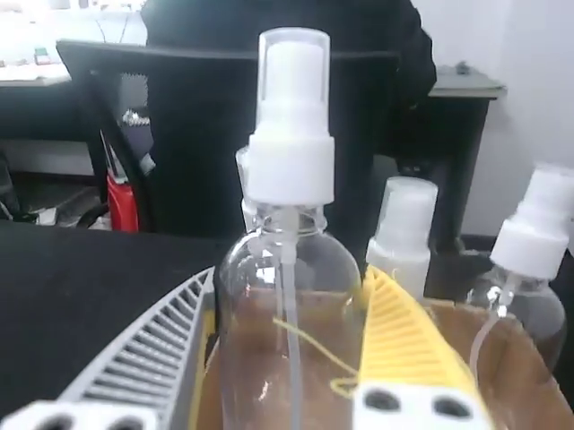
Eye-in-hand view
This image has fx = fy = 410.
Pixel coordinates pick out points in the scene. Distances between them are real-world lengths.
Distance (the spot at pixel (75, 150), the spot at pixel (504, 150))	175.4cm
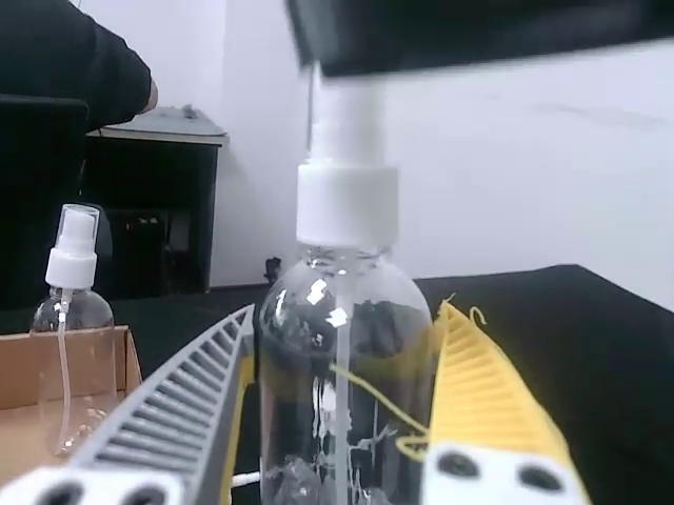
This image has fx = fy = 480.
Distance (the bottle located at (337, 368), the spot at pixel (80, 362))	21.9cm
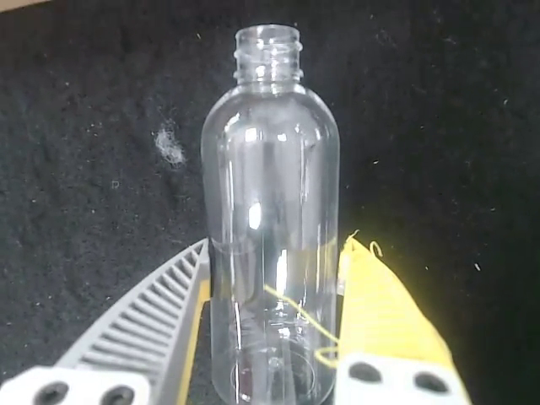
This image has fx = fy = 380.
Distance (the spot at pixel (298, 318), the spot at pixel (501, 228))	8.6cm
